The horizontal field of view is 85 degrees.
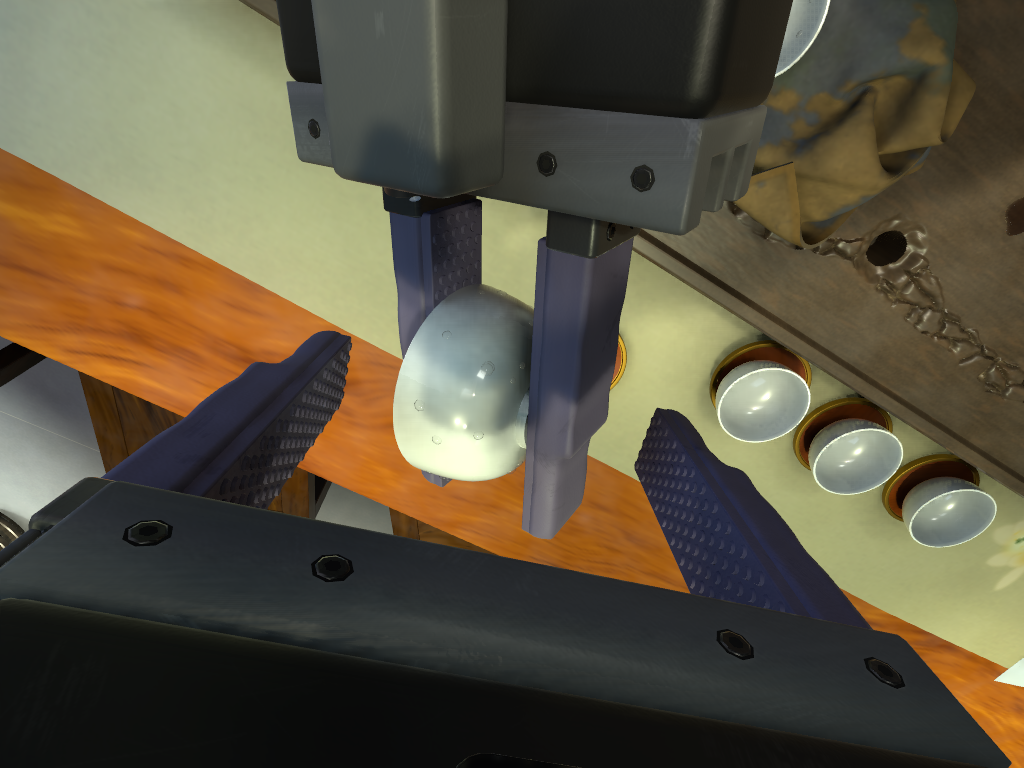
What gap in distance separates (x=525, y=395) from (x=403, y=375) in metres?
0.036

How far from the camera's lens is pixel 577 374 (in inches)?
5.72

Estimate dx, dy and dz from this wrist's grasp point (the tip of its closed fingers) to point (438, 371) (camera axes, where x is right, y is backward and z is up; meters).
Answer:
(-0.016, 0.030, 0.010)

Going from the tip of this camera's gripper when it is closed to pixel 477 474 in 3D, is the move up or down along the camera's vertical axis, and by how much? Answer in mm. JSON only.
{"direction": "down", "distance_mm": 21}

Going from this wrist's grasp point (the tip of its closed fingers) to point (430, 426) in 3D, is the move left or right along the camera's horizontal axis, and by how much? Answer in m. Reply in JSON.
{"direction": "left", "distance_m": 0.019}

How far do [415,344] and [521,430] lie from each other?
40 mm

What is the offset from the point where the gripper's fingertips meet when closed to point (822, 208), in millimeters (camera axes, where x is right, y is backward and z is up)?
(183, -137, 108)

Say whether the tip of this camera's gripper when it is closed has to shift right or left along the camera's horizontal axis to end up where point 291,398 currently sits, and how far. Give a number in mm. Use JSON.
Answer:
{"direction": "left", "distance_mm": 46}

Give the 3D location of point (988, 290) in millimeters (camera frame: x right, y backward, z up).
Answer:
(308, -362, 60)

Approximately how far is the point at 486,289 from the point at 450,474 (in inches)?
2.31

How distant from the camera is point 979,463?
0.424m

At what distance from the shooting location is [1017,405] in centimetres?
40.3

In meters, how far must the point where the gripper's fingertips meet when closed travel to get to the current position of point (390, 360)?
0.276

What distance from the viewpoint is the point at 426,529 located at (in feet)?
3.193

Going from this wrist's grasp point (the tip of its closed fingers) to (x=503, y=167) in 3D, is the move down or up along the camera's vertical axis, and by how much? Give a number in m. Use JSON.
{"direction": "up", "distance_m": 0.052}

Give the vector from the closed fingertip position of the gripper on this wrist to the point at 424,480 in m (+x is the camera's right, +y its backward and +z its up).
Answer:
(-0.075, -0.322, -0.081)

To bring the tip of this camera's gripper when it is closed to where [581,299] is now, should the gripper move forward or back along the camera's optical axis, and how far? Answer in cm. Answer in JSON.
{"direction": "back", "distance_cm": 5.1}

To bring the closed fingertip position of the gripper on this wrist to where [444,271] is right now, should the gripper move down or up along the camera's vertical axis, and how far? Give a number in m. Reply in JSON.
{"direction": "up", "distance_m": 0.040}

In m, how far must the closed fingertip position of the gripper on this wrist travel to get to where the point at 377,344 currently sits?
0.273

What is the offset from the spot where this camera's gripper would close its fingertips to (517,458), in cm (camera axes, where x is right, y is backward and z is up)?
(0.6, 0.9, -1.6)
